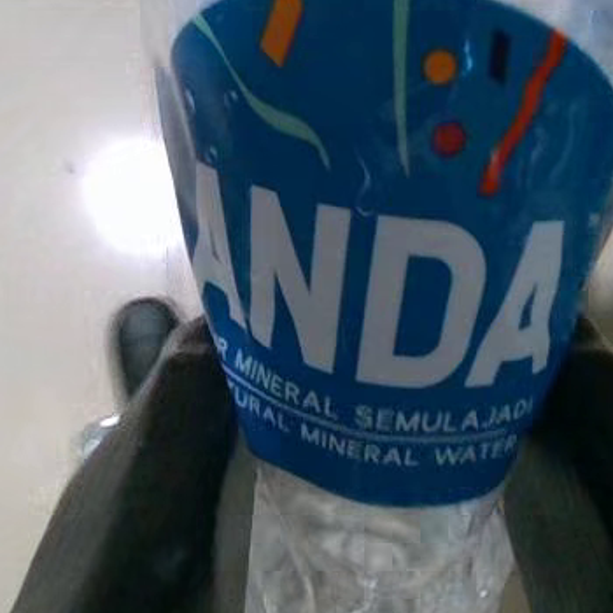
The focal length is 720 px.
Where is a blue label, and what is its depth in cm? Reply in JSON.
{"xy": [407, 246], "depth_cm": 5.7}
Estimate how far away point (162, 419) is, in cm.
6.5
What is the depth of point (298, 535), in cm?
7.8
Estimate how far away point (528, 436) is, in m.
0.07
